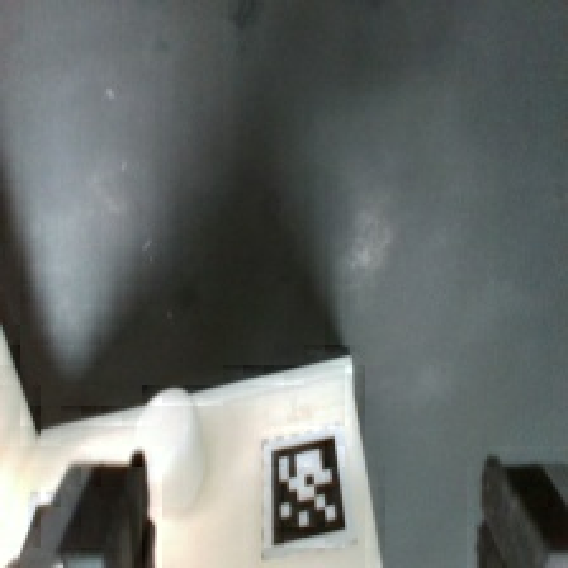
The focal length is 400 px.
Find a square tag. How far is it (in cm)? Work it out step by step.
Location: (305, 503)
Edge pixels: (265, 494), (343, 488)
Apparent span = √((343 − 265)² + (494 − 488)²) = 78 px
Actual span ≈ 2.3 cm
Distance from the camera = focal length × actual span / apparent span = 400 × 2.3 / 78 = 11.8 cm
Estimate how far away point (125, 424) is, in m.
0.146
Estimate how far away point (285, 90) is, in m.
0.116
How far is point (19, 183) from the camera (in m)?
0.120
